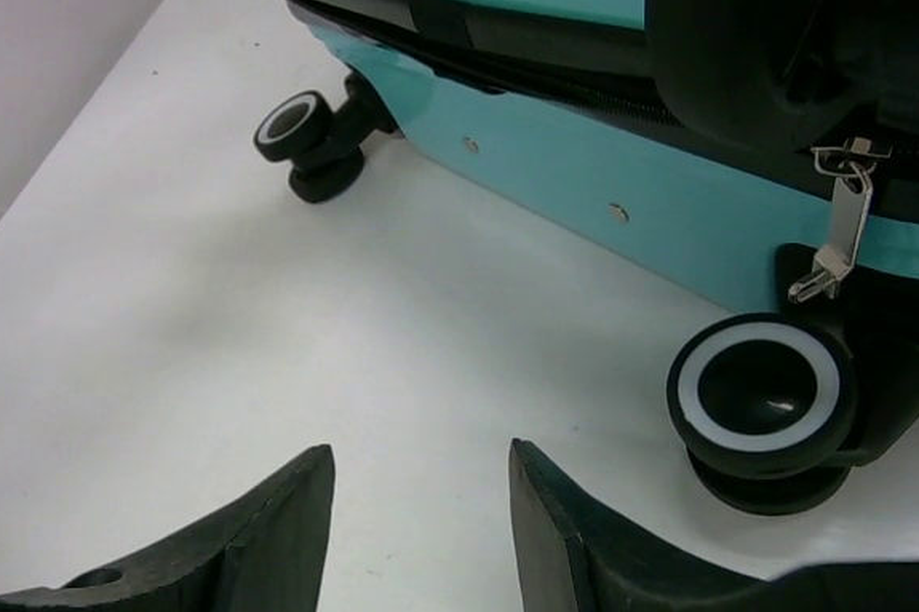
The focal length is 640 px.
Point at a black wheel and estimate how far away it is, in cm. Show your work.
Location: (296, 127)
Edge pixels: (260, 150), (326, 105)
Span in pixels = √((326 − 260)² + (150 − 105)²) = 80 px
Real span ≈ 4.5 cm
Depth = focal length × real span / span in pixels = 640 × 4.5 / 80 = 36.0 cm
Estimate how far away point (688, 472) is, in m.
0.226
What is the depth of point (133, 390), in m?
0.392
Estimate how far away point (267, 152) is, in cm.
36.3
